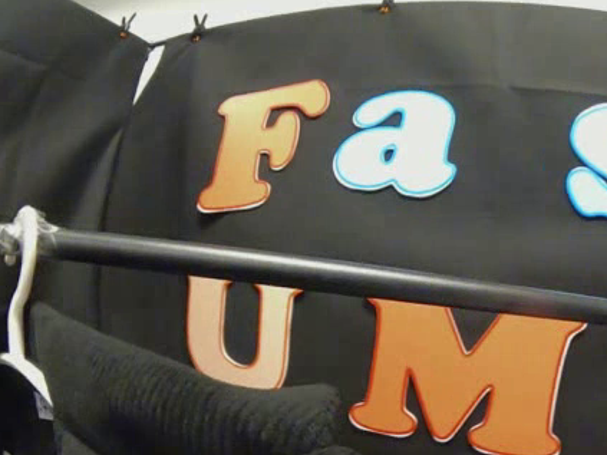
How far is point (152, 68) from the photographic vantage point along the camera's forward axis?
1346 millimetres

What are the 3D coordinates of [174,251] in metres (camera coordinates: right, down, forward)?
(-0.070, 0.012, 0.239)

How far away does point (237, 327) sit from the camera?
89.5 cm

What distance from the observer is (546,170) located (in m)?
0.686

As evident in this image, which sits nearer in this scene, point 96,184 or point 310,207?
point 310,207

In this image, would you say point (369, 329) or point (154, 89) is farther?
point (154, 89)

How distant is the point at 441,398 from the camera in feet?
2.173

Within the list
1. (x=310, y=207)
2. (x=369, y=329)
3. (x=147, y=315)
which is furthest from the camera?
(x=147, y=315)

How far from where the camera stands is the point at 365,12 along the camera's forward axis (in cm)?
100.2

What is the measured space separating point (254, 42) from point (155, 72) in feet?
1.271

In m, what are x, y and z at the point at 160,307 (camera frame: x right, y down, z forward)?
(-0.346, 0.192, 1.027)

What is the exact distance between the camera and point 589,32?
72.8 centimetres

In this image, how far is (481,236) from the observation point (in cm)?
70.5

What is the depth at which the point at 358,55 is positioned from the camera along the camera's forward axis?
3.145 feet

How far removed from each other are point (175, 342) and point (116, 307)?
0.248 metres

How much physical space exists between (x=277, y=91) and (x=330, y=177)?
1.034 feet

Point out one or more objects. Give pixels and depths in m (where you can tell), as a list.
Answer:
- dark rail (339, 274): 0.230 m
- tilted hanger (23, 283)

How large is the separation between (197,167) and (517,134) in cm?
71.6
